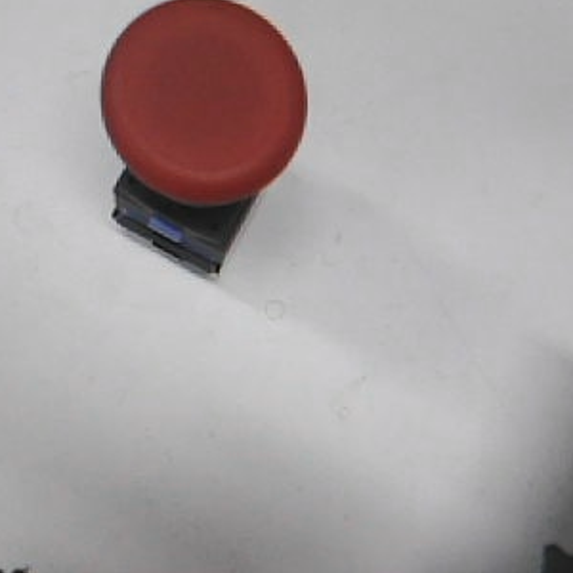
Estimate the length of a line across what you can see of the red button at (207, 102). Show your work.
Physical size ≈ 3.9 cm
Edge pixels: (102, 102), (306, 102)
Size in pixels = 306 - 102 = 204 px
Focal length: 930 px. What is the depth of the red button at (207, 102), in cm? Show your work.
Distance = focal length * physical size / size in pixels = 930 * 3.9 / 204 = 17.8 cm
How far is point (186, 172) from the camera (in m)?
0.18
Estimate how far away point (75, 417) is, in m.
0.25
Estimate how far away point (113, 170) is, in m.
0.25
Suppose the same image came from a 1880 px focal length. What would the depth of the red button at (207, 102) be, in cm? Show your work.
Distance = focal length * physical size / size in pixels = 1880 * 3.9 / 204 = 35.9 cm
